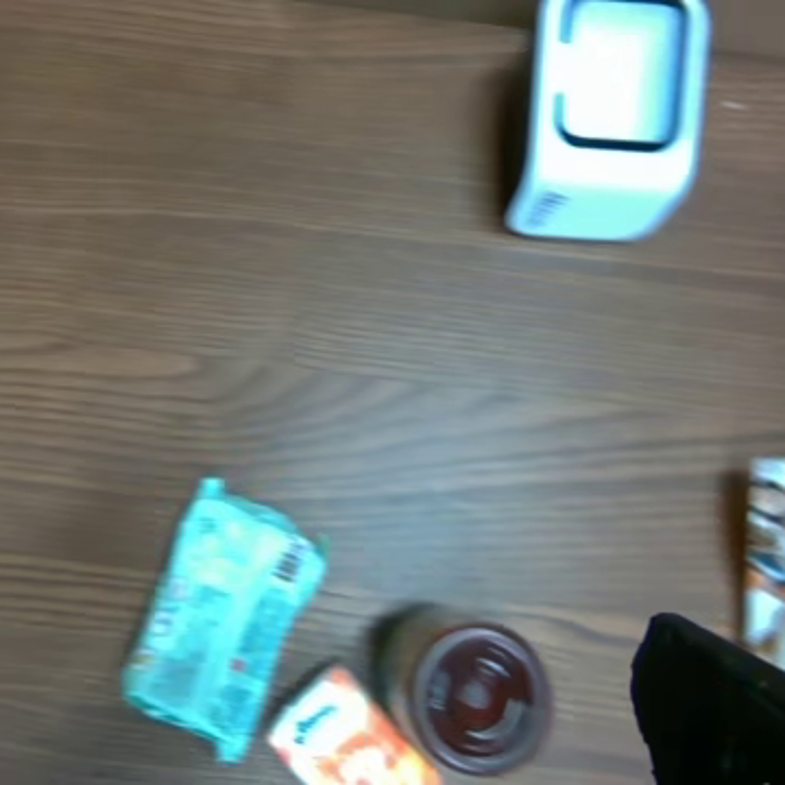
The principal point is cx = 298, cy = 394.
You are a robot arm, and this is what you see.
Assuming the axes x right, y up, z backward, what is the location of the dark red lid in mm relative to the camera?
(79, -129, -303)

Please state where the teal packet is relative to the camera as three numbers (x, y, z) in mm, using axes x right, y up, z backward.
(-26, -91, -370)

